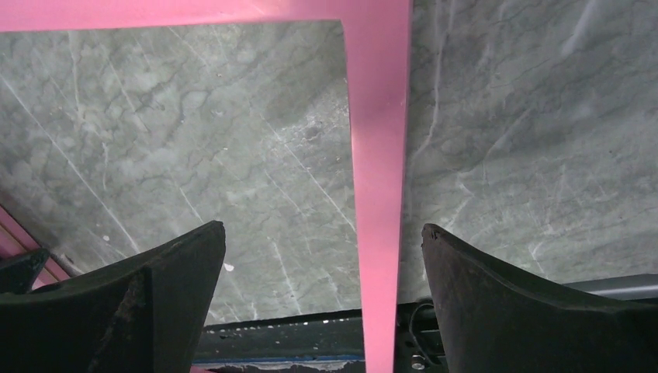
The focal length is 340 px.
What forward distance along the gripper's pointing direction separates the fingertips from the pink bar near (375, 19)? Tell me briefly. About 1.8 inches along the axis.
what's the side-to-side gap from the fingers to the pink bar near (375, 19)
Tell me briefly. 0.8 inches to the right, approximately.
